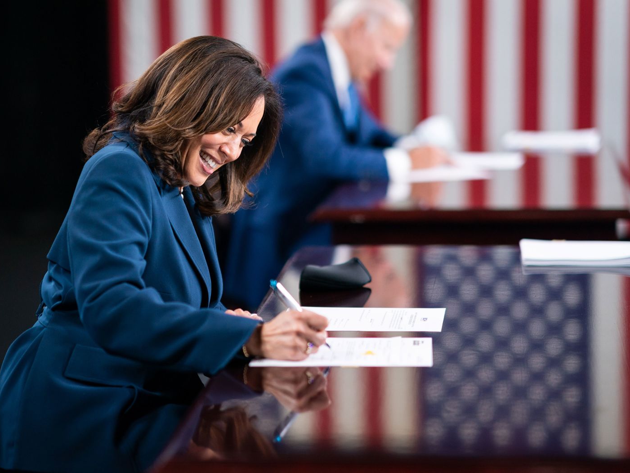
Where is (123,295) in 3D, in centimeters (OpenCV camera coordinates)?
(-27, 8, 238)

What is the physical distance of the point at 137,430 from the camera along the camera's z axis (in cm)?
260

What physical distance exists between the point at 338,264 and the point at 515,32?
7.46 m

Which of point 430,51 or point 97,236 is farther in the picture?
point 430,51

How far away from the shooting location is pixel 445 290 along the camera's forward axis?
11.0ft

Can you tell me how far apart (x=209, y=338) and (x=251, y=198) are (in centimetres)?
169

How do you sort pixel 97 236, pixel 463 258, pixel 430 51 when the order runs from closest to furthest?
pixel 97 236, pixel 463 258, pixel 430 51

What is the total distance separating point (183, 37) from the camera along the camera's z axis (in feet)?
36.6

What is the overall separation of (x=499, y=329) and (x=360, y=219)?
218 centimetres

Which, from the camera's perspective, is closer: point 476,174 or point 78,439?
point 78,439

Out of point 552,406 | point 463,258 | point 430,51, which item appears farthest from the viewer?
point 430,51

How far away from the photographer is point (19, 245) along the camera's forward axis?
1102cm

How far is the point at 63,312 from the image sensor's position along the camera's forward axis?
2772mm

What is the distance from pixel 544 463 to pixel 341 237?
3.34 m

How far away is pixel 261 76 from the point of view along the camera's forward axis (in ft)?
9.77

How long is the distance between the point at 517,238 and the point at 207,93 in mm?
2242

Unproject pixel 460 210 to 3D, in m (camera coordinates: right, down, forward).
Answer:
(0.42, -0.08, 4.84)

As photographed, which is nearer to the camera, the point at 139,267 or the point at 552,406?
the point at 552,406

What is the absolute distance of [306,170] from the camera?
6625 mm

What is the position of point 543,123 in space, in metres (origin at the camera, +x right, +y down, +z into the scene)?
(1.49, -0.73, 10.95)

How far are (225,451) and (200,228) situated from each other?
1411mm

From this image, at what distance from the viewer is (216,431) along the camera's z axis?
1.94 metres

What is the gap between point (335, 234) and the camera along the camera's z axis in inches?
199
